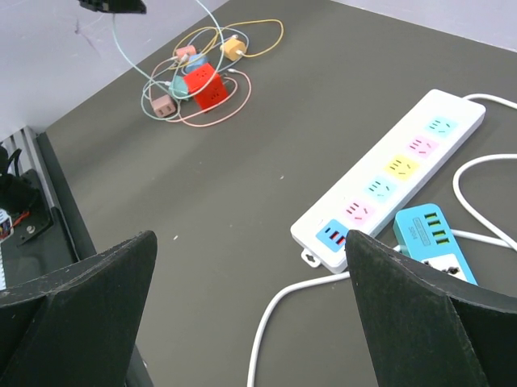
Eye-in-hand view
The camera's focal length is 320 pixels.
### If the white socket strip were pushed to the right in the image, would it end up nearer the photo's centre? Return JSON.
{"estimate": "no"}

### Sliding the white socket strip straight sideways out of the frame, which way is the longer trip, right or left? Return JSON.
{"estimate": "left"}

